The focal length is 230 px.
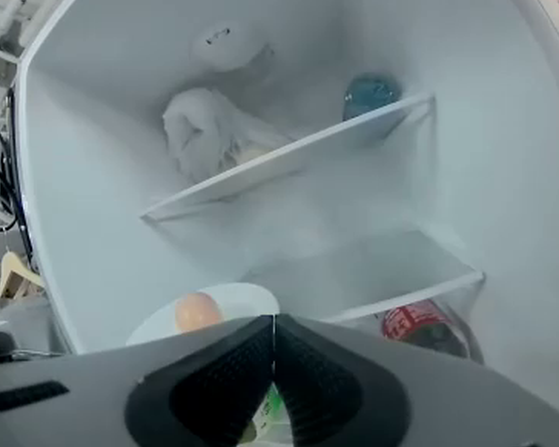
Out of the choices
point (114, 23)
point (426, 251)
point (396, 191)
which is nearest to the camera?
point (114, 23)

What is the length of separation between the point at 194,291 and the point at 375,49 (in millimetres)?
470

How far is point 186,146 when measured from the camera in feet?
1.27

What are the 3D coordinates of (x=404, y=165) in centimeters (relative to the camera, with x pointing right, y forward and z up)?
(21.4, 36.2, 9.8)

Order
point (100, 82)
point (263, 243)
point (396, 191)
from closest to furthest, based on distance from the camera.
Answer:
point (100, 82), point (396, 191), point (263, 243)

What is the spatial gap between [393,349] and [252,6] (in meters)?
0.38

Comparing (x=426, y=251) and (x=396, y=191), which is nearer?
(x=426, y=251)

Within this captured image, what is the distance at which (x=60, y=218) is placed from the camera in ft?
0.67

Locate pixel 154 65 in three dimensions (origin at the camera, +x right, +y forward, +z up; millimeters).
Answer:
(-188, 279, 236)

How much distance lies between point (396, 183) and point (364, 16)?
0.33m

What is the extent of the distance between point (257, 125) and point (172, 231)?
25.1cm

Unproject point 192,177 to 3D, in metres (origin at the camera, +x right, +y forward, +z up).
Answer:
(-0.174, 0.441, 0.091)

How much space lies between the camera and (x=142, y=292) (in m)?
0.29

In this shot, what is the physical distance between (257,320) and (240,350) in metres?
0.02

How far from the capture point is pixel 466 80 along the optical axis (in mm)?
133

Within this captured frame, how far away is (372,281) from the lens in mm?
427

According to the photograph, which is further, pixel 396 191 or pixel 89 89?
pixel 396 191

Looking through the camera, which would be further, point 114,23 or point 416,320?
point 416,320

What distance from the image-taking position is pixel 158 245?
0.34 metres

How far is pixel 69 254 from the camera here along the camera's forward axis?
0.21 meters

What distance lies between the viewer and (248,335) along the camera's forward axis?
0.09m

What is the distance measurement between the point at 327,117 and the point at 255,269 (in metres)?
0.40

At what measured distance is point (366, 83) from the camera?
26.7 centimetres
